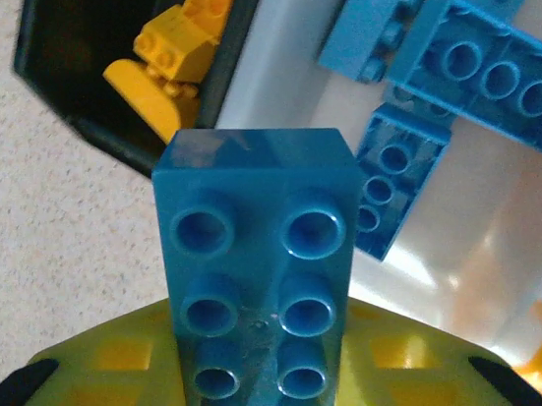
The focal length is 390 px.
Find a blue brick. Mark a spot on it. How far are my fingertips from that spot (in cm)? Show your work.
Where the fingertips would meet: at (260, 316), depth: about 9.3 cm
Blue brick: at (257, 204), depth: about 6.0 cm
Ahead = object depth - fingertip depth = 6.0 - 9.3 = -3.3 cm
Right of the fingertips: about -0.1 cm
Down from the fingertips: about -3.0 cm
Straight-line distance = sqrt(ahead^2 + right^2 + down^2) = sqrt((-3.3)^2 + (-0.1)^2 + (-3.0)^2) = 4.5 cm
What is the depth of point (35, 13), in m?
0.182
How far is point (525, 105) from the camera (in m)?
0.139
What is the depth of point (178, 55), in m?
0.201
